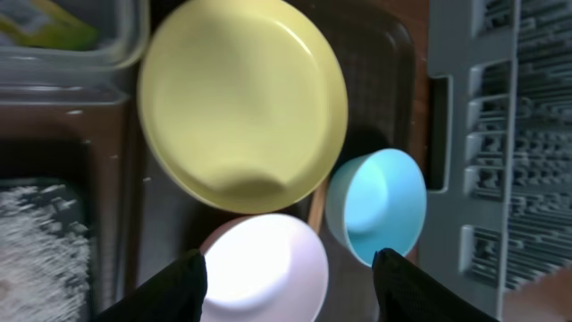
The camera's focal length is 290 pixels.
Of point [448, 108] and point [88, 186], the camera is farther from point [448, 108].
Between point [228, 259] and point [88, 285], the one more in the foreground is point [88, 285].
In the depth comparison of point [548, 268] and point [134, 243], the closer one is point [134, 243].
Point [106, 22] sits twenty centimetres from the camera.
